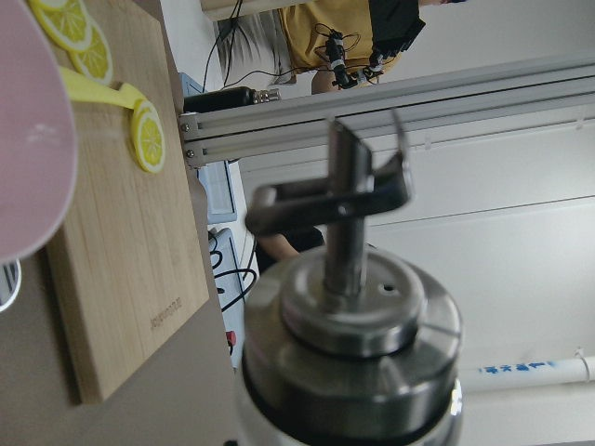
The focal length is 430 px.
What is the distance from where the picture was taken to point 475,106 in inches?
19.99

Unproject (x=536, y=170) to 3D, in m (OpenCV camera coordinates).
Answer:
(1.296, -0.279, 2.335)

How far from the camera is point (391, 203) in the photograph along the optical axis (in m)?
0.14

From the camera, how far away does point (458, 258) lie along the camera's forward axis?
2459 millimetres

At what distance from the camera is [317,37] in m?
1.45

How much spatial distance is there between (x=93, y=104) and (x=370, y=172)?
10.95 inches

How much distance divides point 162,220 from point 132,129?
94 mm

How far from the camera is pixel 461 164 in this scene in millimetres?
2369

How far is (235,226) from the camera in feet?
3.73

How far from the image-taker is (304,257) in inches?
7.31

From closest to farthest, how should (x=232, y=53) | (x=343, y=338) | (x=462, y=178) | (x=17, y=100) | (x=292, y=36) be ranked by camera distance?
(x=17, y=100) < (x=343, y=338) < (x=232, y=53) < (x=292, y=36) < (x=462, y=178)

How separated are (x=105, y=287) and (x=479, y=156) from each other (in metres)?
2.36

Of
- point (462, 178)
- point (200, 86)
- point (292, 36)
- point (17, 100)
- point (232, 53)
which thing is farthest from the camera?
point (462, 178)

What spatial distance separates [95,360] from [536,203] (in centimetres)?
253.4

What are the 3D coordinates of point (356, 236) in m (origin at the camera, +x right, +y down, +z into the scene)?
(0.020, 0.005, 0.148)

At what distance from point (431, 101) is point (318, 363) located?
438 millimetres

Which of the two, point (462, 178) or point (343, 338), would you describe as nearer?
point (343, 338)

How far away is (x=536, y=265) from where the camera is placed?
2.42m

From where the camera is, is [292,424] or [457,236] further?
[457,236]

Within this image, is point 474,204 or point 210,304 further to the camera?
point 474,204

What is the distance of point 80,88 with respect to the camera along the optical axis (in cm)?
30.6

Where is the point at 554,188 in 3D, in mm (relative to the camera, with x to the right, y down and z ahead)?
(1397, -183, 2342)

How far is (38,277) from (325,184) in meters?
0.23
